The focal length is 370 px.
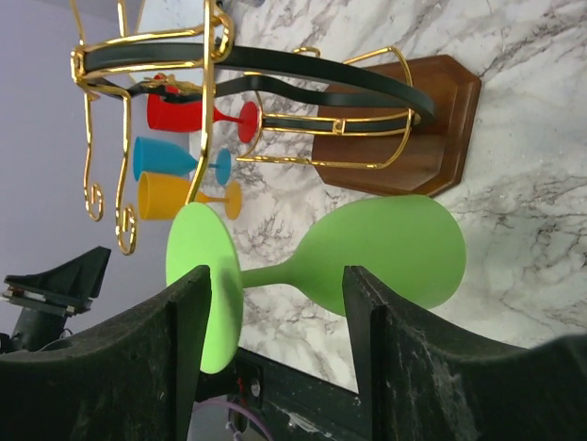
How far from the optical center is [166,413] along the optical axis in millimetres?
91

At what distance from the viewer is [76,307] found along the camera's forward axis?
0.500m

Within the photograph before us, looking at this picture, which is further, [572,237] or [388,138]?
[388,138]

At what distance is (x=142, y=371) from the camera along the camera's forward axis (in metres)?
0.077

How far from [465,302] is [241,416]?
1.632ft

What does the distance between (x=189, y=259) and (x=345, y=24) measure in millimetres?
407

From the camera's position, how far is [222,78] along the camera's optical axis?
770 mm

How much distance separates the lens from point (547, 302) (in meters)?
0.269

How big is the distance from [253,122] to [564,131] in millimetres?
478

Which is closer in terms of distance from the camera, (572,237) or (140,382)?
(140,382)

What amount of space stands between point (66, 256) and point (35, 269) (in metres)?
0.061

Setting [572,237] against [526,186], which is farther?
[526,186]

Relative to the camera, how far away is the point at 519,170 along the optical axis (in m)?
0.288

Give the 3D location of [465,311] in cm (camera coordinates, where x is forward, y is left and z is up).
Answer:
(32.1, -15.1, -8.0)

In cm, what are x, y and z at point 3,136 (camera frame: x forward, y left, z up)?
(75.0, 59.1, 17.2)

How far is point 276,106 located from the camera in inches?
23.26

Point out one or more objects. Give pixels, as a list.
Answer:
- green glass [387,252]

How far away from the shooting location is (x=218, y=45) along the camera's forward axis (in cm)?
17.6
